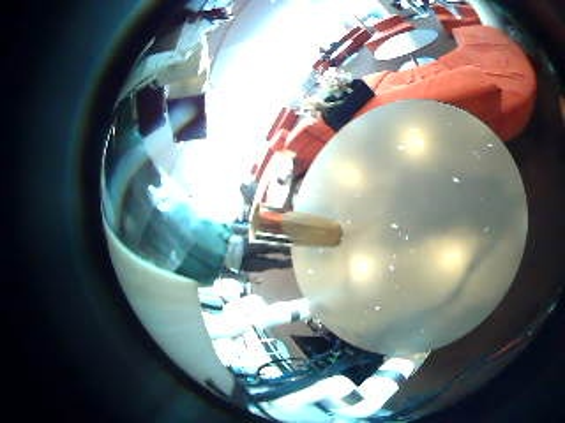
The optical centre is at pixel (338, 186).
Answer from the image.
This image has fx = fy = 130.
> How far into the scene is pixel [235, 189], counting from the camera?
about 4429 mm
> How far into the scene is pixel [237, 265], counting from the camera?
about 921 mm
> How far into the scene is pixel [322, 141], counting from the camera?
about 1709 mm
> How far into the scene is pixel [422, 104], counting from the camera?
about 358 mm
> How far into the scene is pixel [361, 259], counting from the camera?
about 360 mm
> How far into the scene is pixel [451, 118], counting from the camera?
about 281 mm
